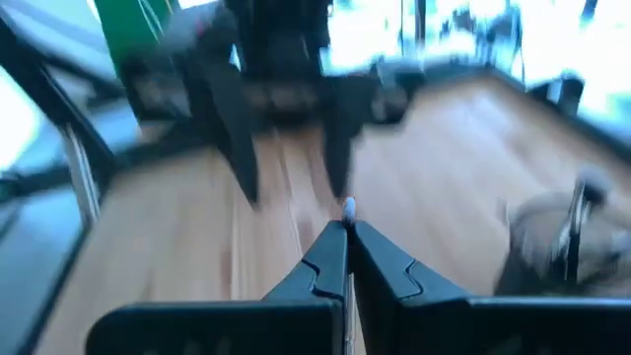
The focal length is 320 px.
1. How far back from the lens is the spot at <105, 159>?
55.1 cm.
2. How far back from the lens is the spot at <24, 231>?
51.0 cm.
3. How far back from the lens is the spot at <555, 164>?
40.4 cm.
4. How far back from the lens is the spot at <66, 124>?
48.3 cm.
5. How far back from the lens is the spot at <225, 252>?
40.3 cm.
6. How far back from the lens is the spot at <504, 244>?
34.0 cm.
